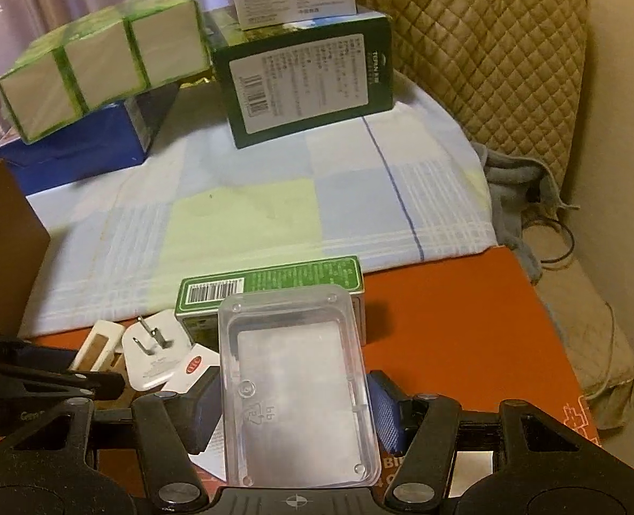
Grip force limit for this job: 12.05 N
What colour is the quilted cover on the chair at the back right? The quilted cover is a golden brown.
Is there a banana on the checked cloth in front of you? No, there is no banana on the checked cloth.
Of the spot at (456, 420) and the quilted cover seen at (484, 46), which has the smaller depth? The nearer one is the spot at (456, 420).
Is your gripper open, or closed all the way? Open, around a clear plastic container.
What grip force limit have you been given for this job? The grip force limit for this job is 12.05 N.
